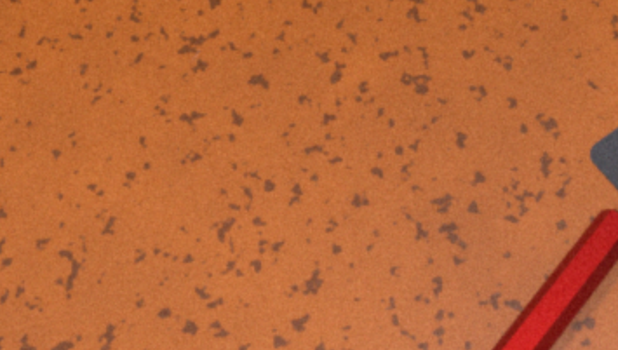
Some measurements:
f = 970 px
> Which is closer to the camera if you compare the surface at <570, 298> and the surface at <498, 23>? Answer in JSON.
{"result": "surface at <570, 298>"}
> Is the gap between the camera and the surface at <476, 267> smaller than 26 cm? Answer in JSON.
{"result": true}
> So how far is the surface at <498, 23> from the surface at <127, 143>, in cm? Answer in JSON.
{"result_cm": 9}
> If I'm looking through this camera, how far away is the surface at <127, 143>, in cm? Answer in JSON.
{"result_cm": 23}
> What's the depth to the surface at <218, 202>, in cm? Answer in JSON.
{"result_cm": 22}
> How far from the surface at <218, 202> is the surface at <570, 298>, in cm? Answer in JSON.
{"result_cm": 8}
